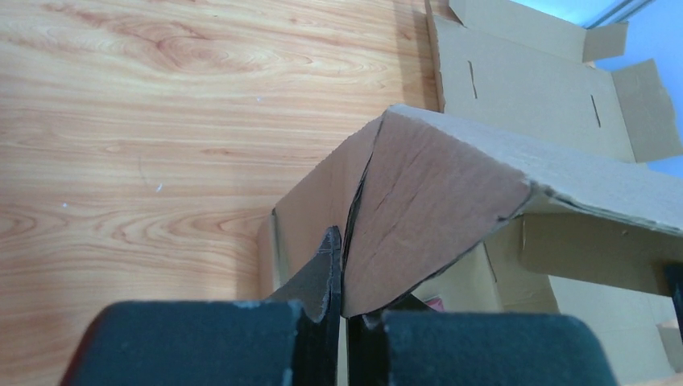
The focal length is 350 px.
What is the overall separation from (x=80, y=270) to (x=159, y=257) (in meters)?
0.051

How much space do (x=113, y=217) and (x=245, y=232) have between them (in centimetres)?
10.1

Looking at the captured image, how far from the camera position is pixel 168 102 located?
0.310 meters

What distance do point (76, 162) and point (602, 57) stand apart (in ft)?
2.486

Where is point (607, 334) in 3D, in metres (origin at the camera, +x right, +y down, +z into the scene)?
(0.293, 0.156, 0.388)

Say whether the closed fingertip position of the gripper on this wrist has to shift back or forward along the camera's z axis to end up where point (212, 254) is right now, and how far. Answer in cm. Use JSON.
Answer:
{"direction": "forward", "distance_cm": 13.8}

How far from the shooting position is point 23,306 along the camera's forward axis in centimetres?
23.3

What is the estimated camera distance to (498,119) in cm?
47.1

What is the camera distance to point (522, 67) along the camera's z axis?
0.526 meters

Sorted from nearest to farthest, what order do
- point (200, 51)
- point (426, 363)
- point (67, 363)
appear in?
1. point (426, 363)
2. point (67, 363)
3. point (200, 51)

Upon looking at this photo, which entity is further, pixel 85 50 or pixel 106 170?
pixel 85 50

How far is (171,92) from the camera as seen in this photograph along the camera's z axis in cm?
31.4

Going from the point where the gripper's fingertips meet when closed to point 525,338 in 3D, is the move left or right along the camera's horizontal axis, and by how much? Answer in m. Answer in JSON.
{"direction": "right", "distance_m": 0.018}

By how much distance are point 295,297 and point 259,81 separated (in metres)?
0.315

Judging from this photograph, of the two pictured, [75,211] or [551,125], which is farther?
[551,125]

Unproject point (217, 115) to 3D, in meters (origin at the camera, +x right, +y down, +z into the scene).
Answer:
(-0.122, -0.076, 0.324)

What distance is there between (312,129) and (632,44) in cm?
63.4

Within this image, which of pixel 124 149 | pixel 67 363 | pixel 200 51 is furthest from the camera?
pixel 200 51

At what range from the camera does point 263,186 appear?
1.055 feet

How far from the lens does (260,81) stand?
1.153 feet

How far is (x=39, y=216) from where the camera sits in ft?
0.823

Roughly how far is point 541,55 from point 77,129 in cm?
62.4

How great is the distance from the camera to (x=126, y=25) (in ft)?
1.036

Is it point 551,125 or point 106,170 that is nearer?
point 106,170

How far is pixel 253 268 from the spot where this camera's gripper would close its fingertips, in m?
0.173

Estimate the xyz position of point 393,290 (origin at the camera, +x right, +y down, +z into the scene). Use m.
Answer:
(0.011, 0.022, 0.082)

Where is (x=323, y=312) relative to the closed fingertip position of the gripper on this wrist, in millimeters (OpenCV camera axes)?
(-3, 5, -81)
